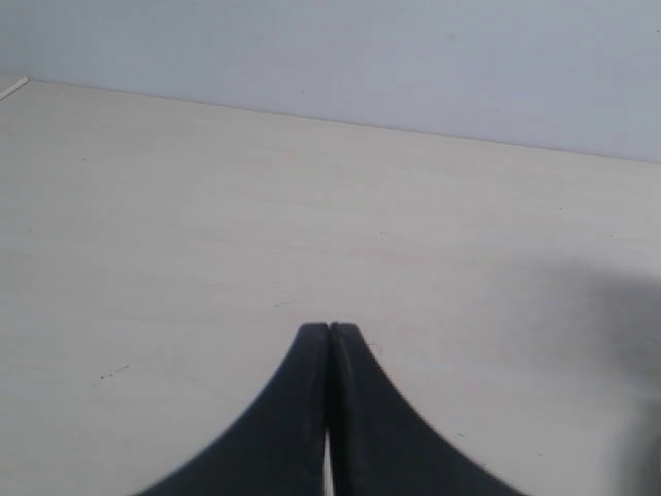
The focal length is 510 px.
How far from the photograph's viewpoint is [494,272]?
1.454ft

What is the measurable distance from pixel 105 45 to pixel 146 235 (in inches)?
12.49

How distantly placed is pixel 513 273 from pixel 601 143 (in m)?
0.331

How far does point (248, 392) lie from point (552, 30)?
0.516 m

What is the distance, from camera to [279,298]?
1.253ft

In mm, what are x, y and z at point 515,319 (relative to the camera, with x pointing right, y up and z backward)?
(145, -73, -396)

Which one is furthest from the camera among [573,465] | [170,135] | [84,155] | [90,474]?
[170,135]

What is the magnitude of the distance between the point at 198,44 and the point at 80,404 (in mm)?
449

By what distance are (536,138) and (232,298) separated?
481 mm

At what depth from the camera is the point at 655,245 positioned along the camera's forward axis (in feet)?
1.681

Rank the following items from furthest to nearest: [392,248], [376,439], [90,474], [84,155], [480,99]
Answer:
[480,99]
[84,155]
[392,248]
[90,474]
[376,439]

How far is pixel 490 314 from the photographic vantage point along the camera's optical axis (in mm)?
398

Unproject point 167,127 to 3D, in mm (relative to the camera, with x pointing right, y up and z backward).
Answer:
(-186, 113, -590)

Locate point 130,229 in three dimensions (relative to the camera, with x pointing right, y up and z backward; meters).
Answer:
(-0.166, -0.004, -0.428)

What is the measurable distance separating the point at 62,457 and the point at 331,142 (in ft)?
1.429

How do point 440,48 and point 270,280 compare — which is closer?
point 270,280

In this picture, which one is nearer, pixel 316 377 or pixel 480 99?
pixel 316 377

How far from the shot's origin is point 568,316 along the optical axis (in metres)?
0.407

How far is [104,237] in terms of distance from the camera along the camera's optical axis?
415 millimetres

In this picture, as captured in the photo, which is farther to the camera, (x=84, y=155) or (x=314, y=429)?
(x=84, y=155)

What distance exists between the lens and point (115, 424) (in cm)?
28.5

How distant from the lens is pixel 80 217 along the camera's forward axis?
432 millimetres

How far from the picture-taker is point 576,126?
65.5 centimetres
